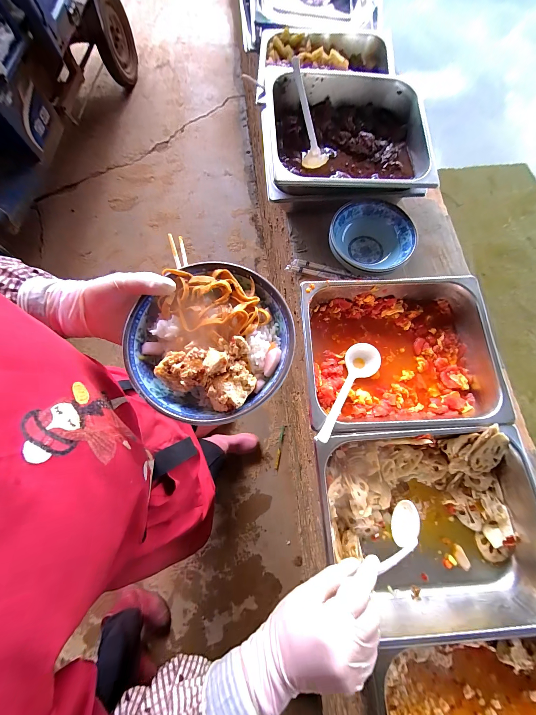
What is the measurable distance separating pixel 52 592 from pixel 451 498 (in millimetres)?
519

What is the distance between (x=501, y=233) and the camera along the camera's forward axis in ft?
4.129

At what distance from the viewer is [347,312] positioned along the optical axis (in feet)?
1.670

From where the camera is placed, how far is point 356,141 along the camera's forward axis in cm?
54.8

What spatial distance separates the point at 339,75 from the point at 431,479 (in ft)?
2.587

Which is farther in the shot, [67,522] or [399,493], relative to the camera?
[399,493]

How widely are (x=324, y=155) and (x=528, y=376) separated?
4.106ft

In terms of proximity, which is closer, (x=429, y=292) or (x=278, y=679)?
(x=278, y=679)

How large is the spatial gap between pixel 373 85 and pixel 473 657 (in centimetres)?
101.4

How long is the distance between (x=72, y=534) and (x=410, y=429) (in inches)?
16.55

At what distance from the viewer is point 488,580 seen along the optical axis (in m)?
0.398

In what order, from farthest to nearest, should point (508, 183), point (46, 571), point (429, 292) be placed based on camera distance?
point (508, 183)
point (429, 292)
point (46, 571)

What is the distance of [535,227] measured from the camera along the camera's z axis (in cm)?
124.2

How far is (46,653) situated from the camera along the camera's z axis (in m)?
0.151

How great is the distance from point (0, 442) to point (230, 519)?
4.165ft

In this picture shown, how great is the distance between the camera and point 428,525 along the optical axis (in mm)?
425

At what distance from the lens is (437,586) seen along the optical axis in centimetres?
39.7

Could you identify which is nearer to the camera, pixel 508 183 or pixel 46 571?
pixel 46 571

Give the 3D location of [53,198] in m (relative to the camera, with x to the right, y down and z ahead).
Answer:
(-1.377, -1.023, 1.678)

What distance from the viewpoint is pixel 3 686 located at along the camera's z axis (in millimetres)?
134

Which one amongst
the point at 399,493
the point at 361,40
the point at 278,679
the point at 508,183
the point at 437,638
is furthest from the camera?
the point at 508,183

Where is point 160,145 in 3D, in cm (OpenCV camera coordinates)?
(-71.1, -140.2, 172.9)

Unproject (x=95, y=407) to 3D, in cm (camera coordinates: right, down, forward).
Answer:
(-15.4, 4.5, 23.2)
